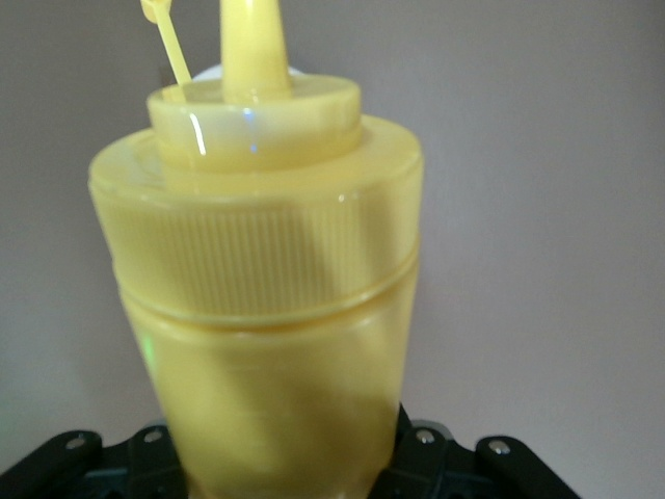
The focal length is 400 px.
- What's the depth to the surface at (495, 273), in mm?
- 388 mm.
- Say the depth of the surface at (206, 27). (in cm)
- 37.4 cm.
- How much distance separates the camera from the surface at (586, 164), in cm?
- 36.2 cm.
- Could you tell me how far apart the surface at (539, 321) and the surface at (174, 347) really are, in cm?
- 40.0 cm.
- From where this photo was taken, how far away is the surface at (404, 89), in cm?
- 36.7 cm.
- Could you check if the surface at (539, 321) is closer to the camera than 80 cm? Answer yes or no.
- Yes.
